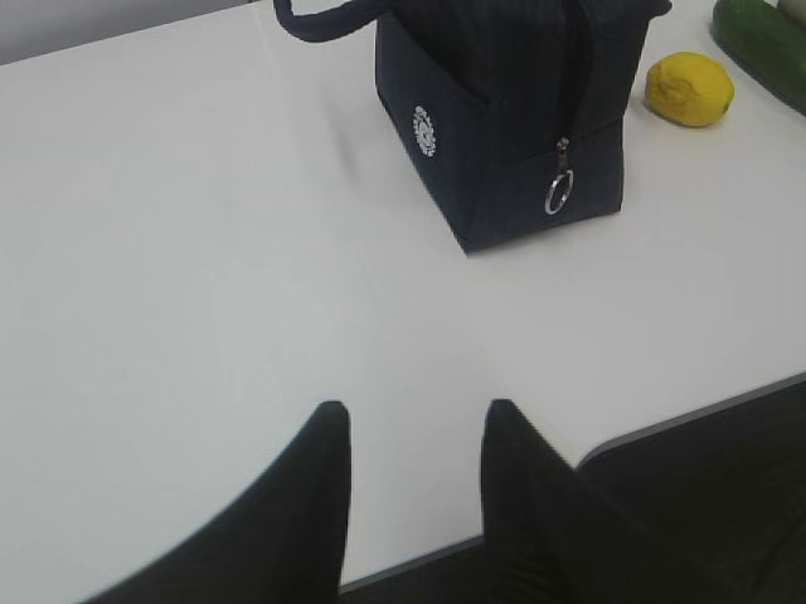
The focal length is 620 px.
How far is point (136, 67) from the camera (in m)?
0.625
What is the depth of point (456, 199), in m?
0.427
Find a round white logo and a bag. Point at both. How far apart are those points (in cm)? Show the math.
Round white logo: at (423, 128), depth: about 43.7 cm
Bag: at (505, 93), depth: about 35.1 cm
Offset in the image plane: about 4.3 cm
Depth offset = 43.7 - 35.1 = 8.6 cm
Total distance = sqrt(offset in the image plane^2 + depth offset^2) = sqrt(4.3^2 + 8.6^2) = 9.6 cm
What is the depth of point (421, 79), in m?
0.411
